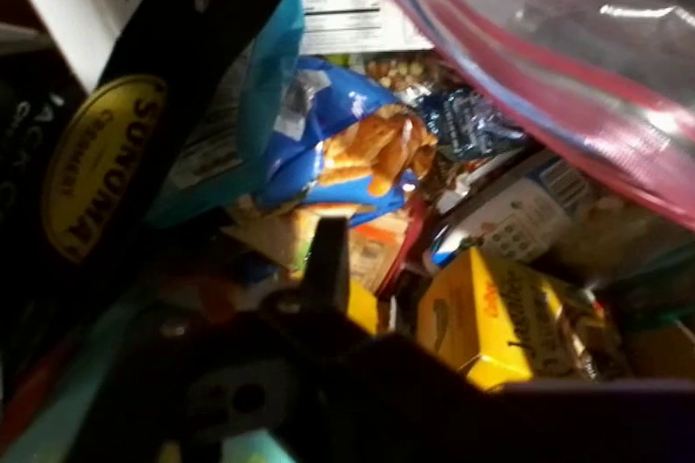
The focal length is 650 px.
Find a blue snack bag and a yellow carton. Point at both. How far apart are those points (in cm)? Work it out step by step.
Blue snack bag: pixel (295, 140), depth: about 36.8 cm
Yellow carton: pixel (472, 324), depth: about 39.8 cm
Gap across the image: about 15.3 cm
Depth gap = 39.8 - 36.8 = 3.0 cm
Distance = sqrt(gap across the image^2 + depth gap^2) = sqrt(15.3^2 + 3.0^2) = 15.6 cm
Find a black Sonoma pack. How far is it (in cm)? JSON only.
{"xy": [111, 158], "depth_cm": 29.5}
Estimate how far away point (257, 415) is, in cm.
11.6
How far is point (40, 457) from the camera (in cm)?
29.1
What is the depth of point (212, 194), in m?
0.317
